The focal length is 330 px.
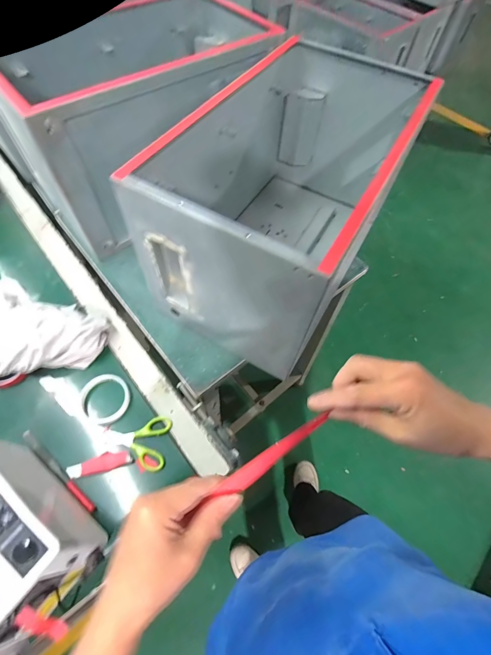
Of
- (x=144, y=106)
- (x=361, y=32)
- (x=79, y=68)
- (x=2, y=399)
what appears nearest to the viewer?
(x=2, y=399)

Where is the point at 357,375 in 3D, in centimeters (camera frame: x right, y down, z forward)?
(9.2, 3.9, 26.7)

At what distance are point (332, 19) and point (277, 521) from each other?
7.088ft

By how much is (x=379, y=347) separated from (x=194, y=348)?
3.744 feet

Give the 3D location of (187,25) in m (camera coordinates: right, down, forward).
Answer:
(-0.141, -0.729, 0.786)

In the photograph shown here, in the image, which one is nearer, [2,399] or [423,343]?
[2,399]

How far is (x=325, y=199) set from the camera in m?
0.853

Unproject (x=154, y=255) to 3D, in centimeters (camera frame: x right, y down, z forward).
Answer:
(-14.1, -11.2, 50.4)

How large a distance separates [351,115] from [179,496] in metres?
0.780

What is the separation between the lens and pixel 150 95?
25.10 inches

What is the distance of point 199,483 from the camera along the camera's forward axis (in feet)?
0.846

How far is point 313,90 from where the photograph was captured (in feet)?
2.264

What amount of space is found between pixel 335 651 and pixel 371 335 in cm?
142.1

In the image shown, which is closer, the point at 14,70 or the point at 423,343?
the point at 14,70

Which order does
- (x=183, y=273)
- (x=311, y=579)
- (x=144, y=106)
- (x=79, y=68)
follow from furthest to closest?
1. (x=79, y=68)
2. (x=144, y=106)
3. (x=183, y=273)
4. (x=311, y=579)

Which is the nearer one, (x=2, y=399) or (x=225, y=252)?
(x=225, y=252)

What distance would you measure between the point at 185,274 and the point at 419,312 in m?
1.454

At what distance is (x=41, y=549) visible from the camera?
0.358m

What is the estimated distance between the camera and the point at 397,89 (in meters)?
0.614

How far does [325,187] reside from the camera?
2.775 feet

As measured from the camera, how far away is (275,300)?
0.437 meters

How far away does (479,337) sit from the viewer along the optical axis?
4.921 feet

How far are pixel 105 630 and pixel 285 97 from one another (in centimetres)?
88.0
